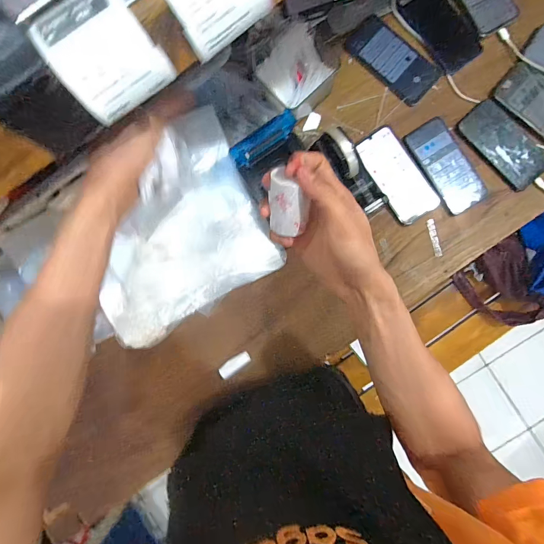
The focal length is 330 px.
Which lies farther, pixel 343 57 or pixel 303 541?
pixel 343 57

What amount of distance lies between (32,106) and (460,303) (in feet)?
3.12

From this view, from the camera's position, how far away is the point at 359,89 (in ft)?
1.85

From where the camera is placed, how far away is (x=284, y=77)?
536 millimetres

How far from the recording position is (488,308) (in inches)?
33.19

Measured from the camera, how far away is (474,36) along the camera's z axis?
21.44 inches

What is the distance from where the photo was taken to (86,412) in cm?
58.2

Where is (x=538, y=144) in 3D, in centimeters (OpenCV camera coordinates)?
(46.1, -22.2, 55.7)

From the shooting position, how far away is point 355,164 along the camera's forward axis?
497 millimetres

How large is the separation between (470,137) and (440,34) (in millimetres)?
185

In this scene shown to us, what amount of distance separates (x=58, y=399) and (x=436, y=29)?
74.5cm

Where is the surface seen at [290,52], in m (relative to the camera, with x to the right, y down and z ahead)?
(0.030, -0.356, 0.520)

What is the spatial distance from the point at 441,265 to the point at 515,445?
1.18m

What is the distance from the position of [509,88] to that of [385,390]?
1.820 feet

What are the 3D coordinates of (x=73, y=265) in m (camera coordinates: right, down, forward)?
(-0.165, -0.006, 0.277)

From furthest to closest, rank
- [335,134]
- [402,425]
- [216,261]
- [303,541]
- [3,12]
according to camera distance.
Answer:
[216,261], [335,134], [402,425], [303,541], [3,12]

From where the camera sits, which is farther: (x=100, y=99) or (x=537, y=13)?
(x=537, y=13)

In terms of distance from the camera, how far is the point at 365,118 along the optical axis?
56.3 cm

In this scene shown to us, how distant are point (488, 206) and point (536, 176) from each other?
93mm

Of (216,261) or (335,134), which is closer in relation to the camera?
(335,134)

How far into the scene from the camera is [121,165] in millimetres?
293

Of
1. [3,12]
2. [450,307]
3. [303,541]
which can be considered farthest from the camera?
[450,307]

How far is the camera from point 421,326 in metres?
0.95
